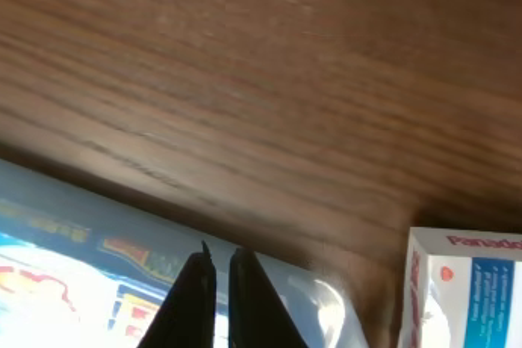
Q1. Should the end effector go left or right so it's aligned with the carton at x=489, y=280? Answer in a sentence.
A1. From the hand's current position, the carton at x=489, y=280 is to the right.

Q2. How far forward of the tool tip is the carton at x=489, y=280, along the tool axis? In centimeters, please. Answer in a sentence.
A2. Ignoring sideways offset, the carton at x=489, y=280 is ahead of the fingertips along the approach axis by 5.8 centimeters.

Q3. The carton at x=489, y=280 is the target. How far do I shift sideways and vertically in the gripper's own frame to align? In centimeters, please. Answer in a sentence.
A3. Aligning the claw with the carton at x=489, y=280 in the gripper's own frame takes 9.3 centimeters right and 5.3 centimeters down.

